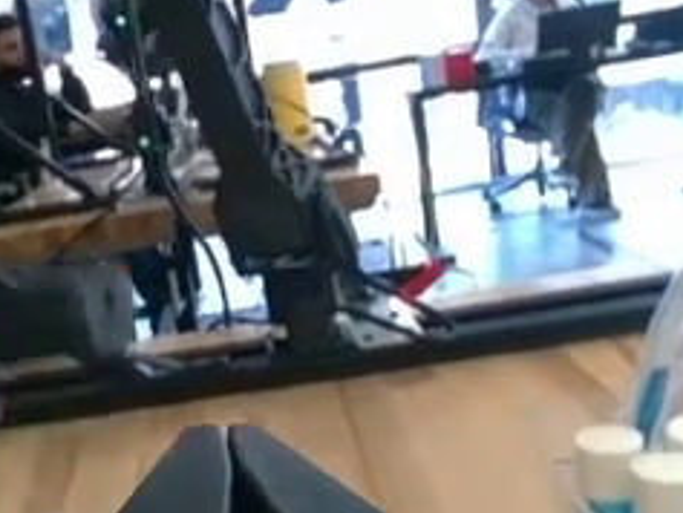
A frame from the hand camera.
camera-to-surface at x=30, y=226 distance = 1.69 meters.
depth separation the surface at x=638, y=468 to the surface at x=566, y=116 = 3.60 meters.
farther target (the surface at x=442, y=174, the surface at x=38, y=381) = The surface at x=442, y=174.
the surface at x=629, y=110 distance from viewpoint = 4.14 meters.
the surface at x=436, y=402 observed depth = 0.65 meters.
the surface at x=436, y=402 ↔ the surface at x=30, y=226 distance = 1.24 meters.
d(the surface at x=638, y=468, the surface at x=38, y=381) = 0.52 meters.
